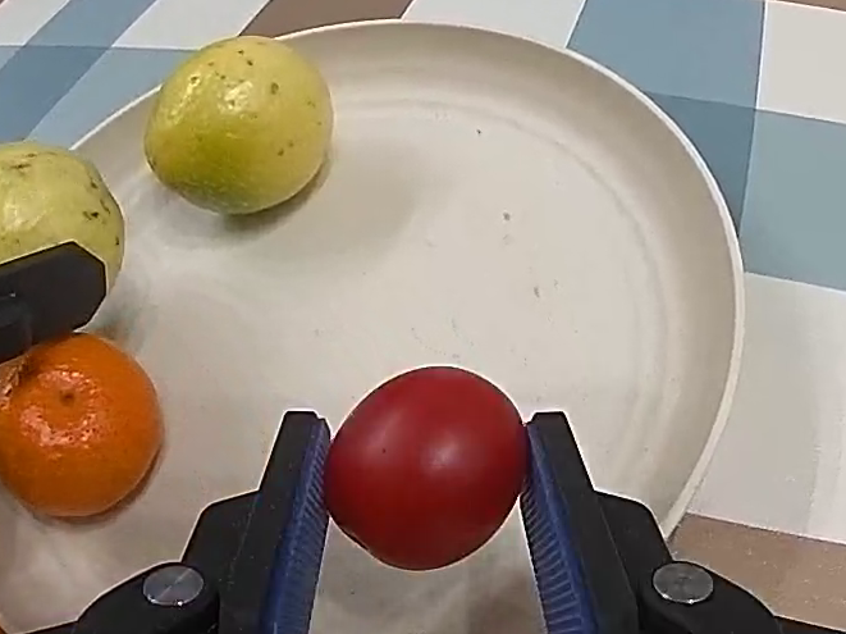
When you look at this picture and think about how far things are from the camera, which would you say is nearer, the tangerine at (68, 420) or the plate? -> The tangerine
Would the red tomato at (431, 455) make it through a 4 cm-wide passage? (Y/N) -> Y
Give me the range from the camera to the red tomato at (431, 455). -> 10.8 cm
